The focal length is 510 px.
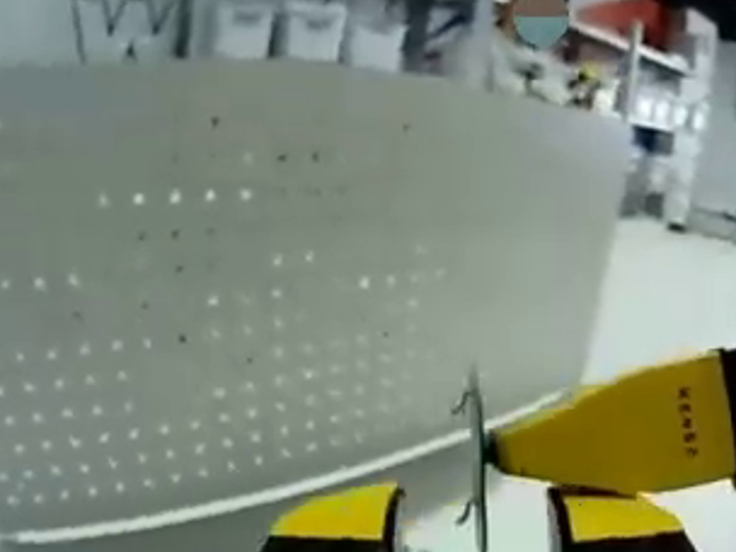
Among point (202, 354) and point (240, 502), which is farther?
point (240, 502)

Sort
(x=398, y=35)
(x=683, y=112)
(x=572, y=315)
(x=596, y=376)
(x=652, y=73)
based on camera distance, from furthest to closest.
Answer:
1. (x=683, y=112)
2. (x=652, y=73)
3. (x=398, y=35)
4. (x=596, y=376)
5. (x=572, y=315)

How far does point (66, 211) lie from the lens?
30.0 centimetres

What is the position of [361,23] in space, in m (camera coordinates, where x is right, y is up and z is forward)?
(-0.066, 1.158, 2.189)

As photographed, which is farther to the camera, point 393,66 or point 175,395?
point 393,66

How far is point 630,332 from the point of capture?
2.772 ft

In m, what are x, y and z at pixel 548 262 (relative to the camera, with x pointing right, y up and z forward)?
(0.197, 0.014, 0.542)

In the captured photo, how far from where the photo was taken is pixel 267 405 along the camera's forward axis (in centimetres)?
42.3

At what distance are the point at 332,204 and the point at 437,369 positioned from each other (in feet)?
0.681

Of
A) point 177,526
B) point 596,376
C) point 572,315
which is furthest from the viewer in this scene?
point 596,376

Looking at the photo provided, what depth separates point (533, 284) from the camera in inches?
21.25

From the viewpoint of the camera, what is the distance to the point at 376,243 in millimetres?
425

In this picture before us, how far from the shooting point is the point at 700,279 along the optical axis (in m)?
1.177

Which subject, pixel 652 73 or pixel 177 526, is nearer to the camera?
pixel 177 526

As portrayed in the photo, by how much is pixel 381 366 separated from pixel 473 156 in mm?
208

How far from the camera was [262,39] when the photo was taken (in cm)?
209.3

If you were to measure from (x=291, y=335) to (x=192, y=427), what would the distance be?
4.52 inches

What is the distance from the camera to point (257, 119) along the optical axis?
343mm

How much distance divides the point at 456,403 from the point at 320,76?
359 millimetres

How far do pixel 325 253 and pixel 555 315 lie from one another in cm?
31.4

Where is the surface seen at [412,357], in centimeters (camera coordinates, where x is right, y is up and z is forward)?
(4.1, -7.7, 48.5)

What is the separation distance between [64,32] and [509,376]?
2.708 metres

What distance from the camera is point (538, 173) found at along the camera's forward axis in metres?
0.490
